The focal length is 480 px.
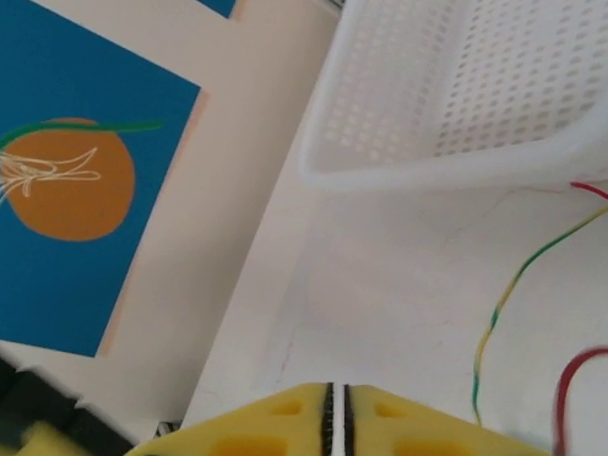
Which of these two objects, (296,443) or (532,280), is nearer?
(296,443)

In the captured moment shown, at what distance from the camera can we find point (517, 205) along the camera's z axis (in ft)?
1.05

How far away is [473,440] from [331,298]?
1.335 ft

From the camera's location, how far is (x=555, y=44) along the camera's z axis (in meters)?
0.33

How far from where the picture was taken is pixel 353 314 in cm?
43.3

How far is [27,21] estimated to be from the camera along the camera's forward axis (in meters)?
0.60

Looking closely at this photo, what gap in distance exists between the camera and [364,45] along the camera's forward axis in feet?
1.33

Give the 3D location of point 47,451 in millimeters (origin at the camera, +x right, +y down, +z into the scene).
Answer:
(-50, 44, 96)

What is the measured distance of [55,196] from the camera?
2.098 ft

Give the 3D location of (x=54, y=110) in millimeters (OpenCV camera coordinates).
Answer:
(-316, -148, 628)

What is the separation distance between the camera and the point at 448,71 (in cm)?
42.5

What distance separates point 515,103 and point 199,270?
1.711 ft

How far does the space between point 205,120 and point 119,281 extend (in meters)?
0.26

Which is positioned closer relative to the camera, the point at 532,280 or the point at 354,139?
the point at 532,280

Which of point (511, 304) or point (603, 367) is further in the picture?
point (511, 304)

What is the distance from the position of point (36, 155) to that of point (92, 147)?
6.6 centimetres

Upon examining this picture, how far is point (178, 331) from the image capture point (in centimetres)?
73.1
